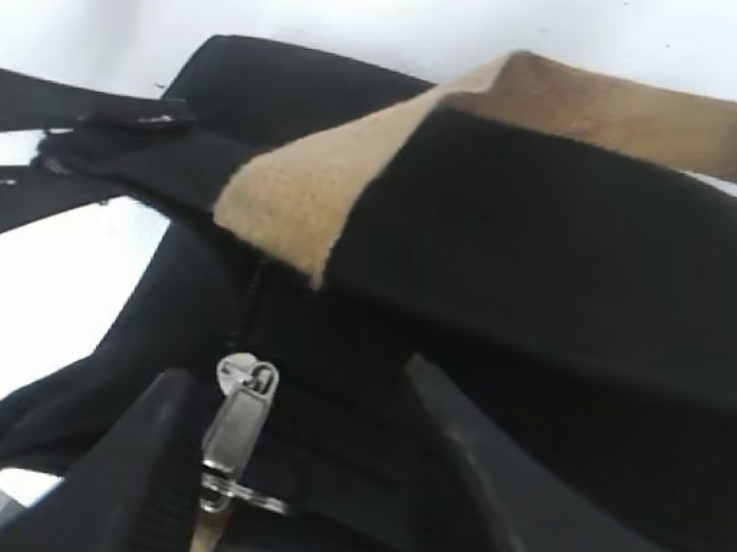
(1) fingertips to the tan strap at x=288, y=202, forward component along the gripper's axis only (cm)? Leave out the unit.
Solution: 3.2
(2) Along the gripper frame's vertical axis, how far is the tan strap at x=288, y=202 from where the gripper points (cm)?
Solution: up: 2.9
